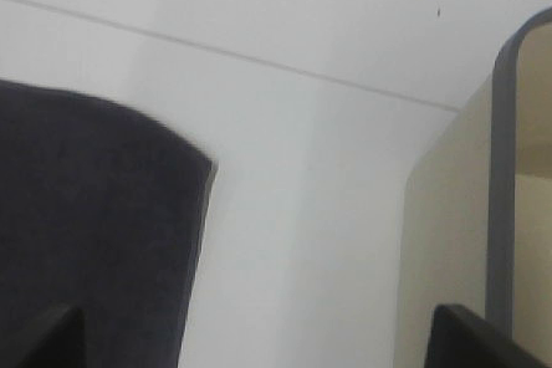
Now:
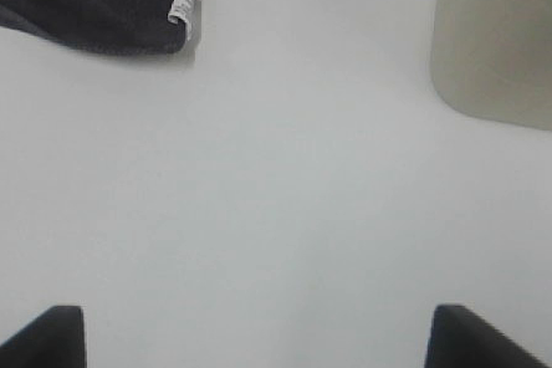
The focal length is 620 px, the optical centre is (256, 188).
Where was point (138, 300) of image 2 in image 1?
out of view
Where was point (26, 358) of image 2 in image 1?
on the gripper
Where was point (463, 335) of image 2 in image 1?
on the gripper
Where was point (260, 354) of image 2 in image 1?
out of view
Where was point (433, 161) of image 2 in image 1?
out of view
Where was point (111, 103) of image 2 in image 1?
out of view
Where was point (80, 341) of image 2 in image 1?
on the gripper
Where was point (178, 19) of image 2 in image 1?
out of view
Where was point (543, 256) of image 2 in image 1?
out of view
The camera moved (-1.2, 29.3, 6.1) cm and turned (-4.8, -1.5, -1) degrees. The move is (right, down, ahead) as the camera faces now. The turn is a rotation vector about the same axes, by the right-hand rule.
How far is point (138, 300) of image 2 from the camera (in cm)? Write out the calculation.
Match in image 1: out of view, so can't triangulate
Estimated depth ≈ 33.5 cm
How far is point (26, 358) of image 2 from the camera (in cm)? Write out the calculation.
Match in image 1: it moves with the camera, so can't triangulate
Estimated depth ≈ 9.3 cm
